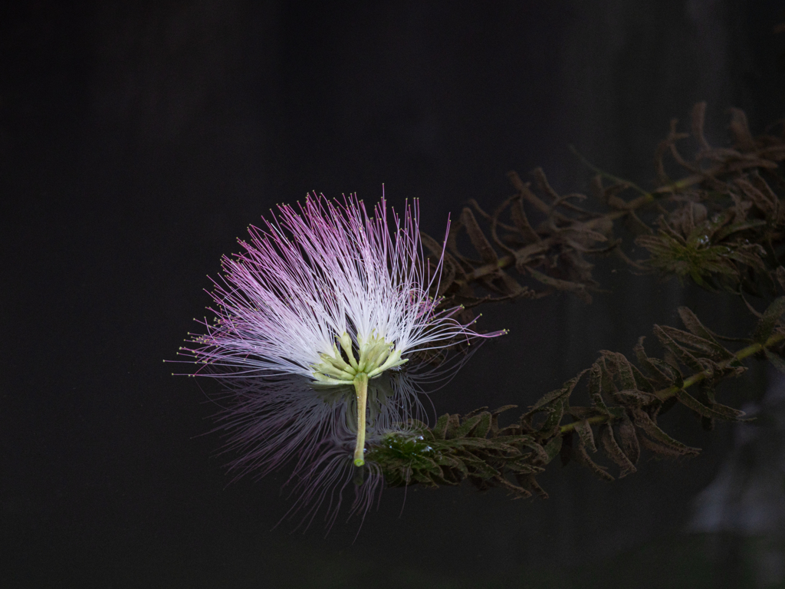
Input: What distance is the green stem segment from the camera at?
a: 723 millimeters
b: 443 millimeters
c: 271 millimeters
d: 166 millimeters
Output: d
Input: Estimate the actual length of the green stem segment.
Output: 15 millimeters
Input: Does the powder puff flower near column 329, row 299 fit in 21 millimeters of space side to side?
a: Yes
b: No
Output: b
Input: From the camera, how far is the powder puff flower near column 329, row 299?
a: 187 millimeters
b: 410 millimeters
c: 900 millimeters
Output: a
